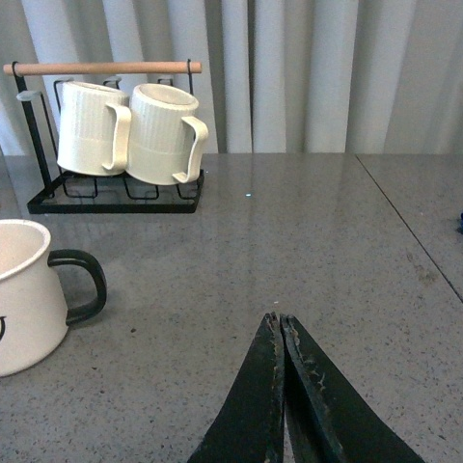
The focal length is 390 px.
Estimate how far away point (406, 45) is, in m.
0.643
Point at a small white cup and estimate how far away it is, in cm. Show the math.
Position in the image: (95, 113)
Edges: (91, 175), (97, 85)
Size in pixels = √((97 − 91)² + (175 − 85)²) = 90 px
True size ≈ 10.1 cm
Distance from the camera = focal length × true size ÷ size in pixels = 390 × 10.1 ÷ 90 = 43.8 cm
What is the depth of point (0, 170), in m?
0.656
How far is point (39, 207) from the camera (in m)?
0.507
